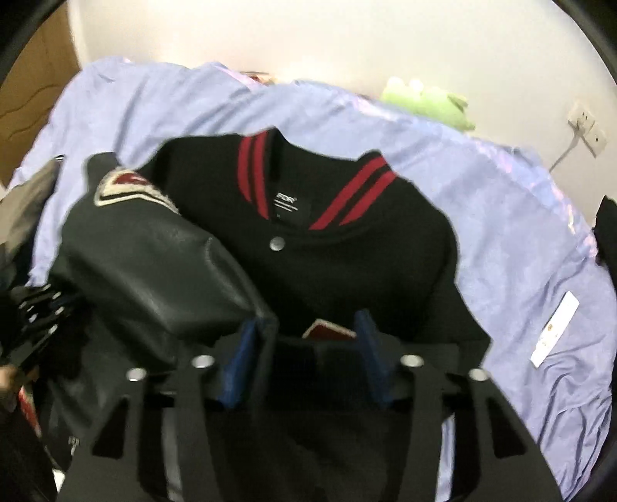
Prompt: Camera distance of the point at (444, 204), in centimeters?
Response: 26.1 centimeters.

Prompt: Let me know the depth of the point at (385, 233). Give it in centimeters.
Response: 20.9 centimeters from the camera.

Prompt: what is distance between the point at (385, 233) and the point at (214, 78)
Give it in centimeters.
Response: Roughly 39.4 centimeters.

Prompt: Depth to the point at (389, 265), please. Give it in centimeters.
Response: Depth: 20.1 centimeters.

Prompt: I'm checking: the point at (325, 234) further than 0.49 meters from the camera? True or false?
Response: False.

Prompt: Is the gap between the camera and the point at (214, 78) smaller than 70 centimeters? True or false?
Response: True.

